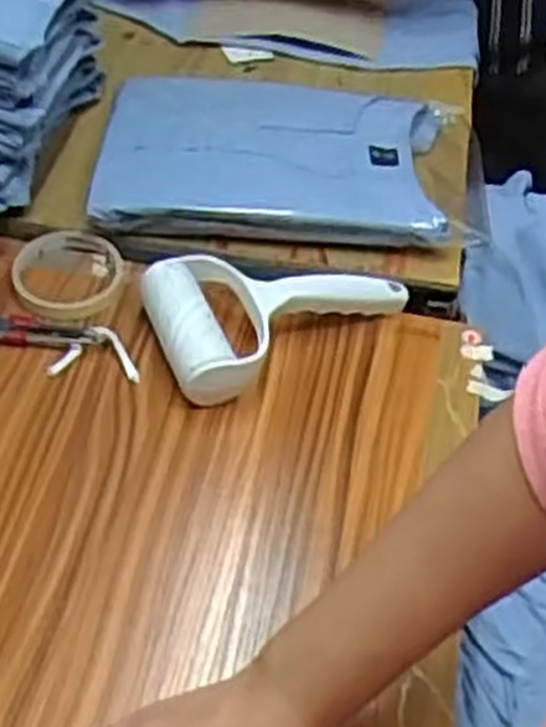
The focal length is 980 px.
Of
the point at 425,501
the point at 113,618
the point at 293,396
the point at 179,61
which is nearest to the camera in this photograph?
the point at 425,501

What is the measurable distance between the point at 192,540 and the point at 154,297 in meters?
0.193

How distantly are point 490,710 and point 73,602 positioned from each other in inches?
18.92

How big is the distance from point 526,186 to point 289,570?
23.01 inches

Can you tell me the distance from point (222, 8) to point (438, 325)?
19.60 inches

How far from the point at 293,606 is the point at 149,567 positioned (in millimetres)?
88

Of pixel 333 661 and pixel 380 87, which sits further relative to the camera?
pixel 380 87

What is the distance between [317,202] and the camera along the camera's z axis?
0.760m

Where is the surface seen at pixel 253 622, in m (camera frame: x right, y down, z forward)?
(-0.011, 0.147, 0.553)

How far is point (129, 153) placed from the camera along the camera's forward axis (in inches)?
31.26

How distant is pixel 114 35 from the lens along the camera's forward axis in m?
1.019

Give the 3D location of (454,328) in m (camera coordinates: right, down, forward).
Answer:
(0.137, -0.026, 0.747)

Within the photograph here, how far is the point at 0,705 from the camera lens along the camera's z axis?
510 mm

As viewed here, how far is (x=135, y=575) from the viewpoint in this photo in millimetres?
572

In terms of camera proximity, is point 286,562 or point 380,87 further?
point 380,87

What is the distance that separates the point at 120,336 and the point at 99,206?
11.2 cm

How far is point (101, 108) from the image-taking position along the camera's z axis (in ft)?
2.978

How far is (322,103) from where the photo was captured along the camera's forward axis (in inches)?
34.27

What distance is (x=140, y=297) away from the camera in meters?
0.714

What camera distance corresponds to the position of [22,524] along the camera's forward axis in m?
0.587

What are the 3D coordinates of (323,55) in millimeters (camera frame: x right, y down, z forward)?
(50, -308, 998)

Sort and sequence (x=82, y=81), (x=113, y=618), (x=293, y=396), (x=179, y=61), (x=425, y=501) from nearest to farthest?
(x=425, y=501)
(x=113, y=618)
(x=293, y=396)
(x=82, y=81)
(x=179, y=61)

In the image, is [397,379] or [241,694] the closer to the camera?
[241,694]
